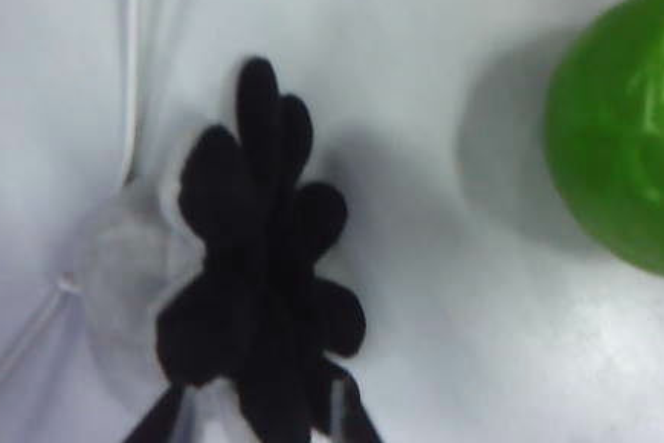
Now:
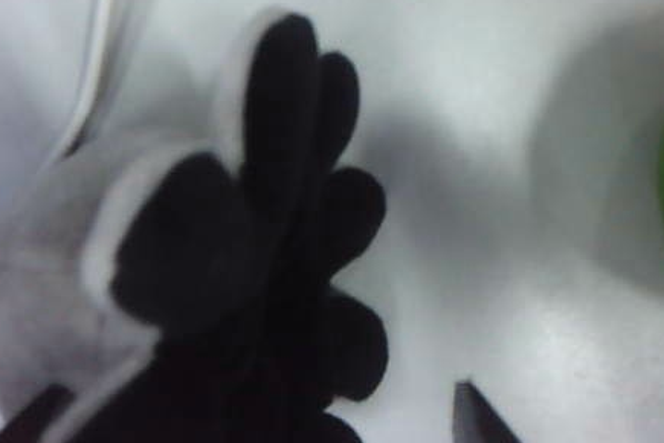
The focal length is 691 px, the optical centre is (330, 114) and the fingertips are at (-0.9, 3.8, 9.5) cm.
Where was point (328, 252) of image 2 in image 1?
[309, 244]
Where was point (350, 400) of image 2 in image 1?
[339, 356]
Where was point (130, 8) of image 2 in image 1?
[151, 85]
